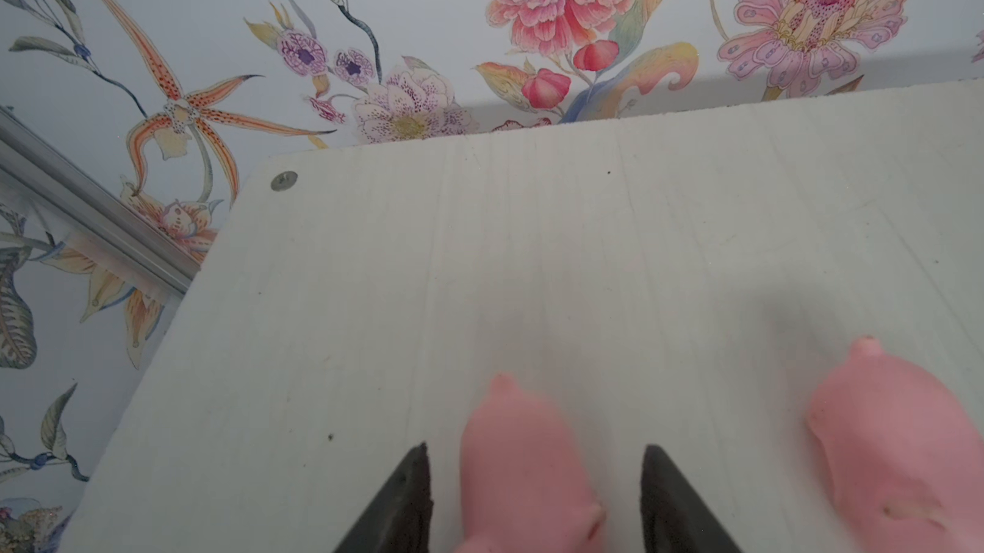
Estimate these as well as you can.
required lateral move for the pink pig at (942, 520) = right
